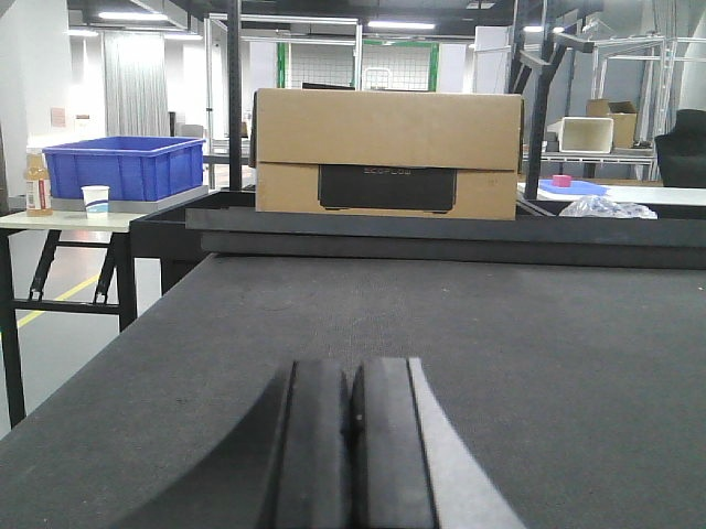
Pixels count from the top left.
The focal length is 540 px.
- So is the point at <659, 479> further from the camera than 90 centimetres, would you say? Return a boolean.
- false
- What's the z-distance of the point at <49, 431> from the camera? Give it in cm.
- Roughly 43.2 centimetres from the viewpoint.
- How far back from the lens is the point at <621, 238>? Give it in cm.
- Roughly 91.8 centimetres.
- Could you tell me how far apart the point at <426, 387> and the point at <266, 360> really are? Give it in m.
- Roughly 0.469 metres in a straight line.
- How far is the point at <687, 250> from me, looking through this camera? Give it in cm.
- The point at <687, 250> sits about 92.3 centimetres away.
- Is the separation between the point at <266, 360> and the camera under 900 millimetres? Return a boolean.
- true
